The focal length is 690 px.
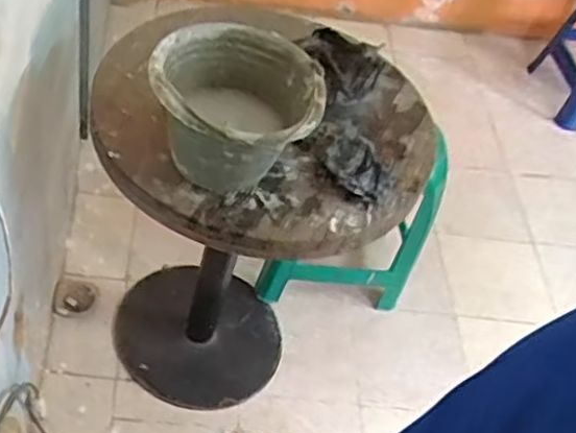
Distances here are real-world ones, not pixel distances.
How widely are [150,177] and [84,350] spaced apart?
0.76 meters

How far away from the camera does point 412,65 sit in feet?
9.07

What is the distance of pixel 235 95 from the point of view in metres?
1.11

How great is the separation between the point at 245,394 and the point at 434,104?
1.36 m

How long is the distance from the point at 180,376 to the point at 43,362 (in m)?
0.34

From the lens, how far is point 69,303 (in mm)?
1746

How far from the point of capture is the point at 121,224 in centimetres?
196.7

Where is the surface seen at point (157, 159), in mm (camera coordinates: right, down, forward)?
(-212, -90, 1101)

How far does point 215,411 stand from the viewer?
164.1 centimetres

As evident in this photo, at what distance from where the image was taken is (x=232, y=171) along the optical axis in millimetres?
1017

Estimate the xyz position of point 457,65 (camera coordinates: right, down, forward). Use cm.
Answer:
(61.2, -55.9, 285.0)

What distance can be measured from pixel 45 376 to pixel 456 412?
144.5 cm

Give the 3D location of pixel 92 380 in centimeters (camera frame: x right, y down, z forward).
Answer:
(-47.2, 39.6, 159.7)

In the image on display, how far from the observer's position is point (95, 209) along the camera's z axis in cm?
197.0

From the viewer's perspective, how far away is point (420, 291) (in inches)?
77.52

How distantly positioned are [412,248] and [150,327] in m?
0.71

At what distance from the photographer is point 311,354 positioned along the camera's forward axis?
1800mm

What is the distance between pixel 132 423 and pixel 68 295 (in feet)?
1.32
